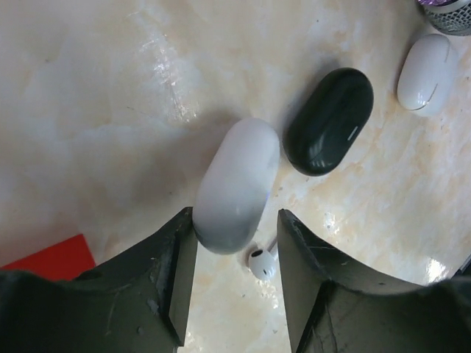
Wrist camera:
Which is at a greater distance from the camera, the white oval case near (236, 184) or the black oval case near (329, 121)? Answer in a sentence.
Seen from the camera, of the white oval case near (236, 184) and the black oval case near (329, 121) the further one is the black oval case.
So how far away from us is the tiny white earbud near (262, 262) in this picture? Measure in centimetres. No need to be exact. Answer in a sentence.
The range from the camera to the tiny white earbud near (262, 262) is 19 cm.
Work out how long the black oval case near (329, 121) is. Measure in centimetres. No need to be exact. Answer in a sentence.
The overall length of the black oval case near (329, 121) works out to 7 cm.
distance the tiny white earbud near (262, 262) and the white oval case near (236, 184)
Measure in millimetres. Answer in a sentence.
In the real scene, the tiny white earbud near (262, 262) and the white oval case near (236, 184) are separated by 80 mm, point to point.
